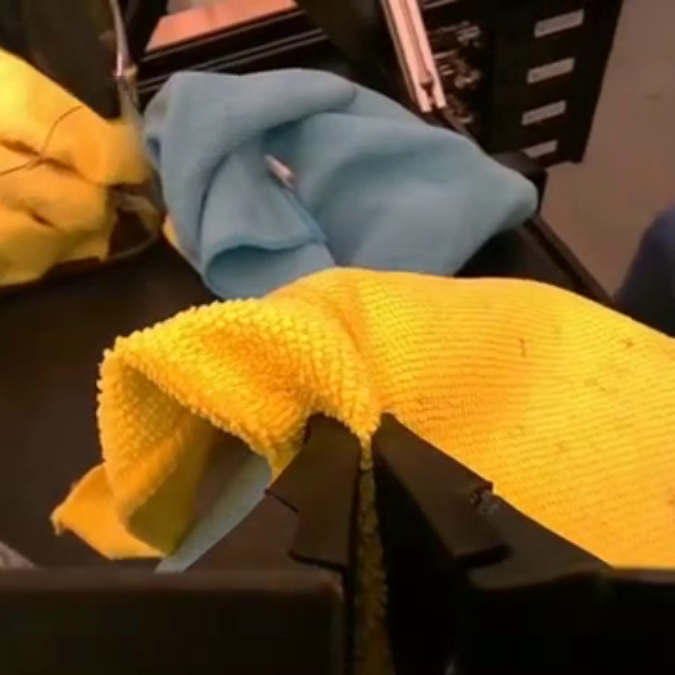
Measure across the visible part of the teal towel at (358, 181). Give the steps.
Physical size ≈ 18.7 cm
Endpoints: (164, 185), (525, 178)
Size in pixels = sqrt((525 - 164)^2 + (185 - 178)^2) = 361 px
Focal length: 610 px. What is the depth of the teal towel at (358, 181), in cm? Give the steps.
Distance from the camera = focal length * physical size / size in pixels = 610 * 18.7 / 361 = 31.6 cm
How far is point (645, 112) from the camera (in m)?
1.69
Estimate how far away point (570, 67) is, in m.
0.56
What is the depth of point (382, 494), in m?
0.09
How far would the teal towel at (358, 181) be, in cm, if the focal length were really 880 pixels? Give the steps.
Distance from the camera = focal length * physical size / size in pixels = 880 * 18.7 / 361 = 45.6 cm
